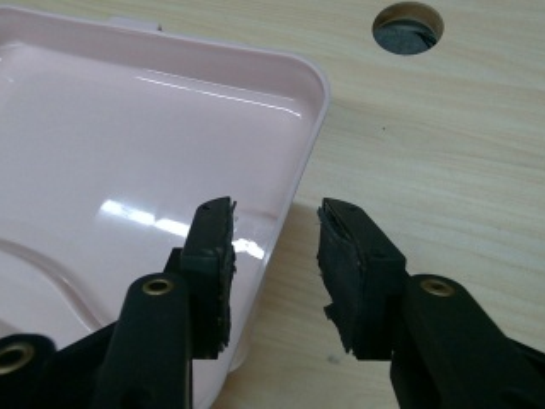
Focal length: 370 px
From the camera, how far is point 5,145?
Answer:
20.2 cm
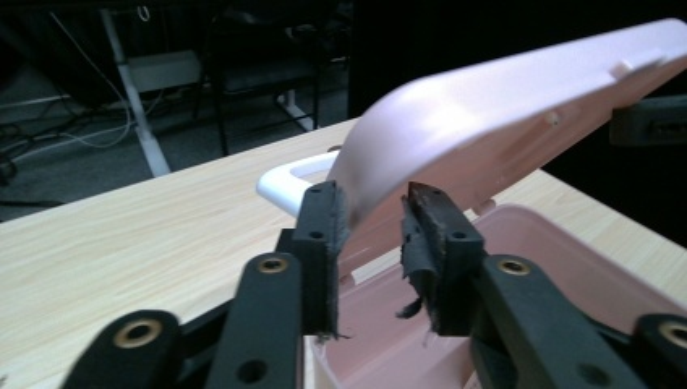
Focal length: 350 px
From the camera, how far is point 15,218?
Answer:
122.2 cm
